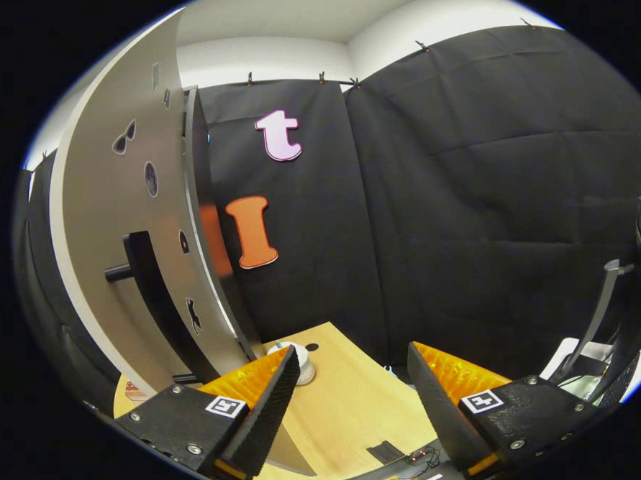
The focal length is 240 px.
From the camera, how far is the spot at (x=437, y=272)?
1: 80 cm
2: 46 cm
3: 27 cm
1
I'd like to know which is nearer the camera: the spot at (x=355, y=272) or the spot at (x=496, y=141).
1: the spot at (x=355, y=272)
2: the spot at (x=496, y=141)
2
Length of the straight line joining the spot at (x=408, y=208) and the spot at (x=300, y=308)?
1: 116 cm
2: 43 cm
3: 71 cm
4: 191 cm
3
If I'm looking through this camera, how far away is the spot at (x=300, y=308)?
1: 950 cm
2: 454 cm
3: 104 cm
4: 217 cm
3
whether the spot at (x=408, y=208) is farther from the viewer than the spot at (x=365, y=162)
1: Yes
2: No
2
